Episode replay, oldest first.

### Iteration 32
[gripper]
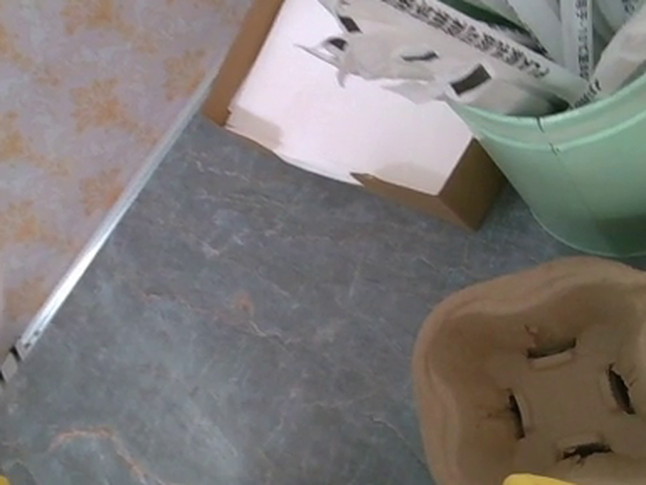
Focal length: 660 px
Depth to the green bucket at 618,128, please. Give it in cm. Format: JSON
{"estimate_cm": 23.3}
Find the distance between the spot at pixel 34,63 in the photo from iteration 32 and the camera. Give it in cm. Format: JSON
{"estimate_cm": 53.4}

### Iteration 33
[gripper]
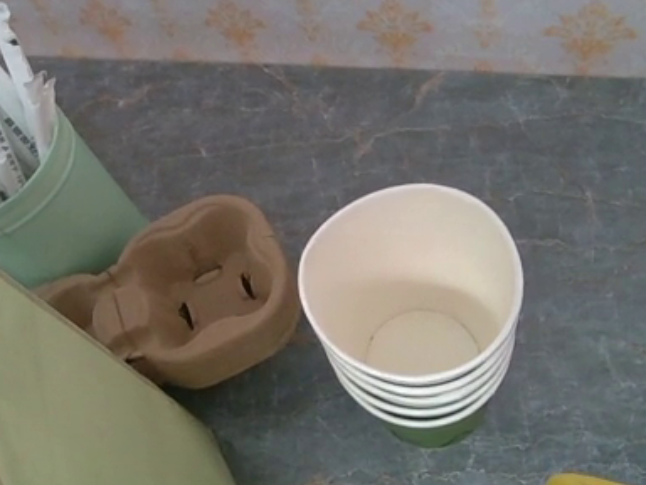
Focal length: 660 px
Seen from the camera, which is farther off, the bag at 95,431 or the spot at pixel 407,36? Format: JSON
{"estimate": "spot at pixel 407,36"}
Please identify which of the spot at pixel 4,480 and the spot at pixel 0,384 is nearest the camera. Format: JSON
{"estimate": "spot at pixel 4,480"}
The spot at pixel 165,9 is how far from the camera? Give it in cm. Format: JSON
{"estimate_cm": 58.9}
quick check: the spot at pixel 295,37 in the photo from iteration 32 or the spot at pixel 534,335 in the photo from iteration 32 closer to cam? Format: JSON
{"estimate": "spot at pixel 534,335 in the photo from iteration 32"}
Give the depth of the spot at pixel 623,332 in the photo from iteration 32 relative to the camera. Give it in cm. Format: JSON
{"estimate_cm": 28.2}
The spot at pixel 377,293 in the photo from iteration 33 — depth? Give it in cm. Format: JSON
{"estimate_cm": 34.4}
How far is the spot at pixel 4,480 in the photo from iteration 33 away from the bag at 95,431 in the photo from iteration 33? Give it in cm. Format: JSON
{"estimate_cm": 8.1}
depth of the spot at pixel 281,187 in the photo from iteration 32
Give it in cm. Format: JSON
{"estimate_cm": 48.6}
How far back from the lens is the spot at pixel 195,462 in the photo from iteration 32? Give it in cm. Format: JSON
{"estimate_cm": 44.7}
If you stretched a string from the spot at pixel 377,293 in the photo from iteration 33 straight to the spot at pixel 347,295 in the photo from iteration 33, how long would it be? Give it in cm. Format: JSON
{"estimate_cm": 2.7}
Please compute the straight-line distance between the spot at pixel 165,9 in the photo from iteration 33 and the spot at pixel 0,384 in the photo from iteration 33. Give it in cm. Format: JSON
{"estimate_cm": 47.1}
